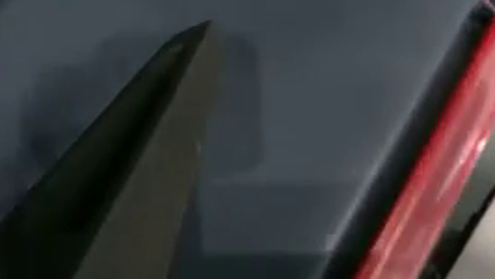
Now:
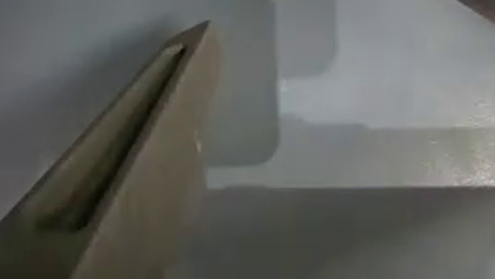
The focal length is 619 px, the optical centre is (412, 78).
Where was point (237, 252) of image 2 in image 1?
[152, 48]
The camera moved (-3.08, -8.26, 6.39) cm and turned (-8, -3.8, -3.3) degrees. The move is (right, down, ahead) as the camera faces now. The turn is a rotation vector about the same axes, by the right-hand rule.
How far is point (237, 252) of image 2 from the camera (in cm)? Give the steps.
In image 1: (152, 48)
Lens distortion: small
Corrected for the turn = (152, 48) rotated by (8, 3.8, 3.3) degrees = (199, -52)
Shift in y = -52 - 252 = -304 px
Pixels from centre = -52 - 78 = -130 px
Depth = (focal length · move down - pixels from centre · move ahead) / shift = (619 · (-8.26) - (-130) · 6.39) / (-304) = (-5112.94 - (-830.7)) / (-304) = -4282.24 / (-304) = 14.1 cm
